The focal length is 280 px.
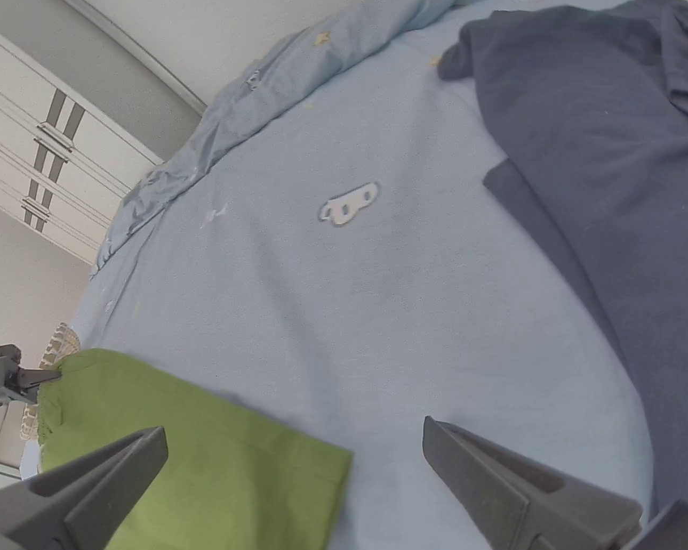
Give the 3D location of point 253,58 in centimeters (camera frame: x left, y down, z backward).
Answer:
(41.0, -112.0, -115.9)

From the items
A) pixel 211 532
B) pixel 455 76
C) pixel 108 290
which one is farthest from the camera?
pixel 108 290

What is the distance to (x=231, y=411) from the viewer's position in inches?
5.61

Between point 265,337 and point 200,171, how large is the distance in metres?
0.501

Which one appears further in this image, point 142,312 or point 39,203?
point 39,203

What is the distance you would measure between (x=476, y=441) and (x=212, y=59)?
1.737 meters

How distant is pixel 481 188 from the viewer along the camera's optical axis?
15.3 cm

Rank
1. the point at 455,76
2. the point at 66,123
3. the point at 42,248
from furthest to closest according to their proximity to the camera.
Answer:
the point at 42,248, the point at 66,123, the point at 455,76

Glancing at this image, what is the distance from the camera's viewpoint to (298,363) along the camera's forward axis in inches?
5.97

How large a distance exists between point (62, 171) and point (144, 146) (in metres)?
0.647

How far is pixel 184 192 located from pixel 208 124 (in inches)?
6.94

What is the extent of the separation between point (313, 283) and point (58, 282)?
2.884m

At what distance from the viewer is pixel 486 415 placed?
95mm

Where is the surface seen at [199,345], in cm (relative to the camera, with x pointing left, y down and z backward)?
(12.3, 6.0, -21.1)

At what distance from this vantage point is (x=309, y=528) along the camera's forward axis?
0.297 feet

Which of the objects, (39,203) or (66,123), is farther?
(39,203)

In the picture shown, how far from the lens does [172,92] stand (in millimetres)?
1212

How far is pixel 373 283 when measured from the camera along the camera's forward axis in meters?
0.157

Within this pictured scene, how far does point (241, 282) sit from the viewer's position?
226mm

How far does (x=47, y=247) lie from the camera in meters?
1.482

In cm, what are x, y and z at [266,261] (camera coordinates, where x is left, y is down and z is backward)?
(6.4, -1.2, -22.3)

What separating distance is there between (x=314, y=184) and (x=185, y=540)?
28.1cm

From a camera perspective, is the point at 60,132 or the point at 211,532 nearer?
the point at 211,532
